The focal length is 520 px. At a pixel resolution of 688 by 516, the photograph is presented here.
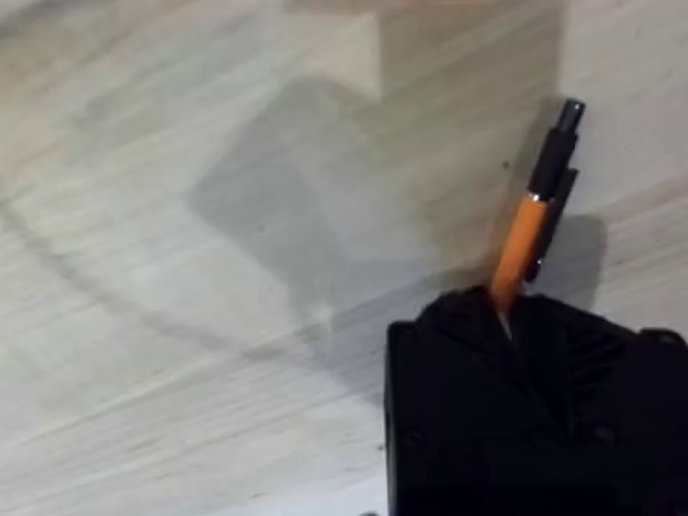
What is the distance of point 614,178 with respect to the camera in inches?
7.24

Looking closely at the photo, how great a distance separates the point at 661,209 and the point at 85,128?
20.6 cm

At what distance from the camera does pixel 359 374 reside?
225mm

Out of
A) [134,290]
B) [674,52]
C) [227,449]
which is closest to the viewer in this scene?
[674,52]

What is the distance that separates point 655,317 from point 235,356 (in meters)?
0.177

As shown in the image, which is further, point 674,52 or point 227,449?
point 227,449

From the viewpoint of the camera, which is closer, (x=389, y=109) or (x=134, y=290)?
(x=389, y=109)

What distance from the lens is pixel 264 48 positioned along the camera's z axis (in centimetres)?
16.7

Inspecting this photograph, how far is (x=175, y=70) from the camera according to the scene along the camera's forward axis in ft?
0.559

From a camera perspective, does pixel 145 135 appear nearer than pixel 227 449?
Yes

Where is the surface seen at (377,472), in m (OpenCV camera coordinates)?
(0.016, 0.104, 0.252)

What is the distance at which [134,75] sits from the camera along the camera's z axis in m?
0.171

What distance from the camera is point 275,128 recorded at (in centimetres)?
17.8

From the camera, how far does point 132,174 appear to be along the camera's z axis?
0.186 m

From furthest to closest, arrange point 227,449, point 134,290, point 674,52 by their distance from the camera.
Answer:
1. point 227,449
2. point 134,290
3. point 674,52

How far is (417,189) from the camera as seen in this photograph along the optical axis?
7.36 inches

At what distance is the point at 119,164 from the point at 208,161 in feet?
0.099

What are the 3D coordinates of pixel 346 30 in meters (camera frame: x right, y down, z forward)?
(0.001, -0.071, 0.164)

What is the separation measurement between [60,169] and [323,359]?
120mm

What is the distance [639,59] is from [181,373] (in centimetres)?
20.9

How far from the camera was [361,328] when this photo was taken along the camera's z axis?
0.214 meters

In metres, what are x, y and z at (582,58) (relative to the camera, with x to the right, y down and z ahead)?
(0.078, -0.065, 0.166)

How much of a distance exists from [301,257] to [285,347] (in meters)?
0.043
